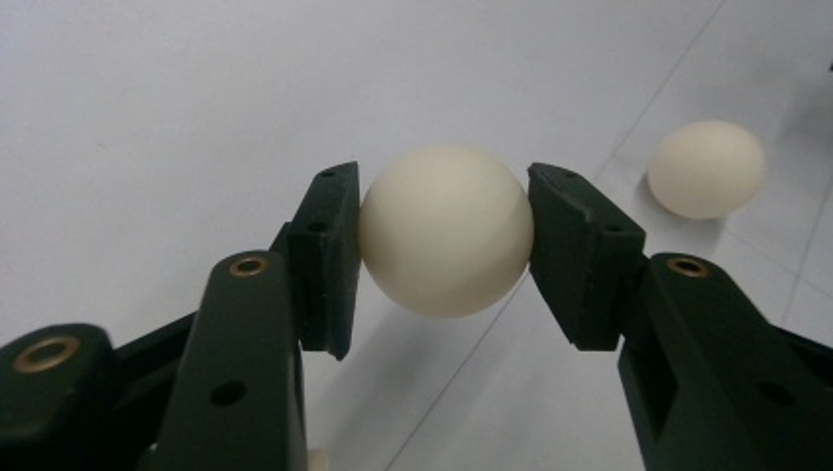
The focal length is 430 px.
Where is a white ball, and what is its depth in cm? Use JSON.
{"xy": [706, 169], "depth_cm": 16.0}
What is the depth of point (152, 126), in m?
0.17
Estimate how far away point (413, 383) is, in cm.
14.0
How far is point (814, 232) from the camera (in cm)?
19.4
